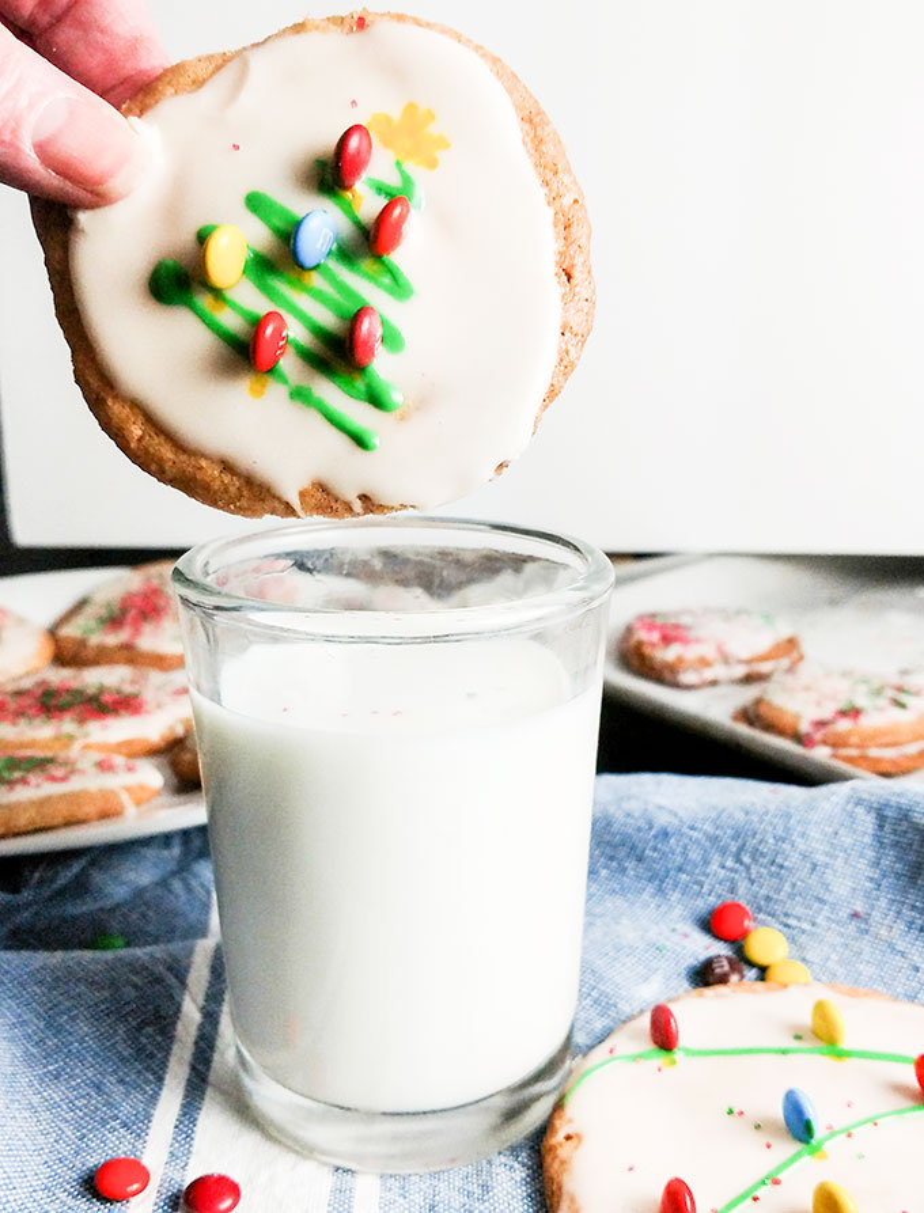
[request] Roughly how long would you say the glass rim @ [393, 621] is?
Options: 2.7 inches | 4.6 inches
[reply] 2.7 inches
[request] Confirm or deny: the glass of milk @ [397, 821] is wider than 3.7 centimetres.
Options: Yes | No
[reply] Yes
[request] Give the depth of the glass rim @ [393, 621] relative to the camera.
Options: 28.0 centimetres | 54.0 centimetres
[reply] 28.0 centimetres
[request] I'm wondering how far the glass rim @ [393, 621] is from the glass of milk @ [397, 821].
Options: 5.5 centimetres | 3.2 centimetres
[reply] 3.2 centimetres
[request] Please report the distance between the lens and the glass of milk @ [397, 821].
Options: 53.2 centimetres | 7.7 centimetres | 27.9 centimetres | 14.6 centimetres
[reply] 27.9 centimetres
